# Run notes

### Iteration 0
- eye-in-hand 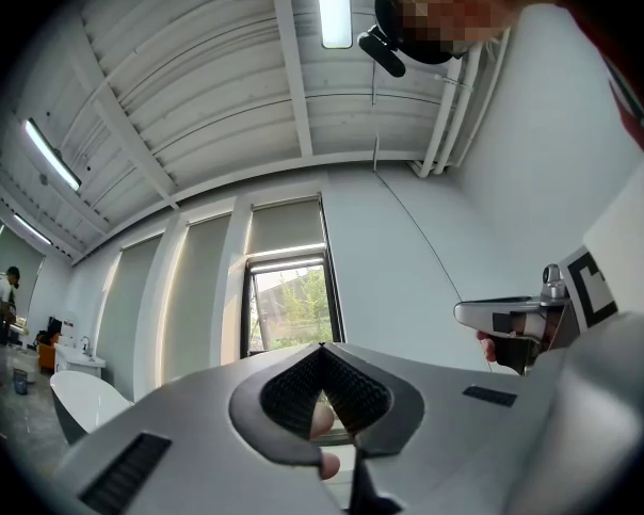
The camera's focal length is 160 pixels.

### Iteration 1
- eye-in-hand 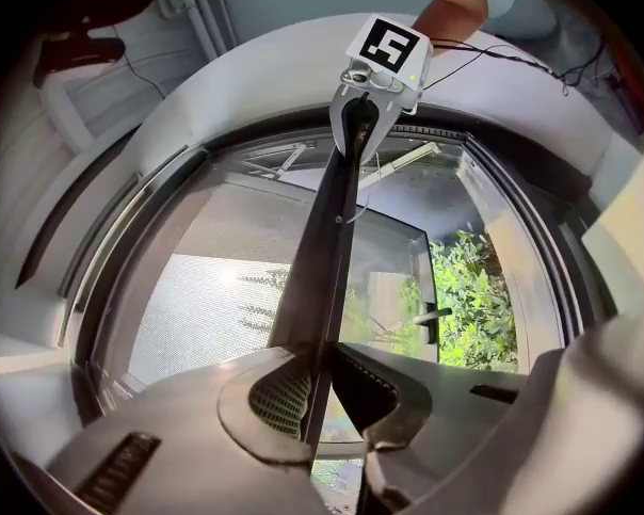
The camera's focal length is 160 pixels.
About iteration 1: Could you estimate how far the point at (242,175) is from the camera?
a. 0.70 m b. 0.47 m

b.

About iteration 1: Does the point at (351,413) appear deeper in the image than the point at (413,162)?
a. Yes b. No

b.

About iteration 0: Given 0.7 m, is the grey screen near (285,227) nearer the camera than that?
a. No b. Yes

a.

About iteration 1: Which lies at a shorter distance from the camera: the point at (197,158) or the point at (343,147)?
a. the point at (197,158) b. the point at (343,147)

b.

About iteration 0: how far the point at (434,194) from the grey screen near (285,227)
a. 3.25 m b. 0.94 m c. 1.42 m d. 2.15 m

c.

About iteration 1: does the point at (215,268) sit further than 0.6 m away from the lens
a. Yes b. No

b.

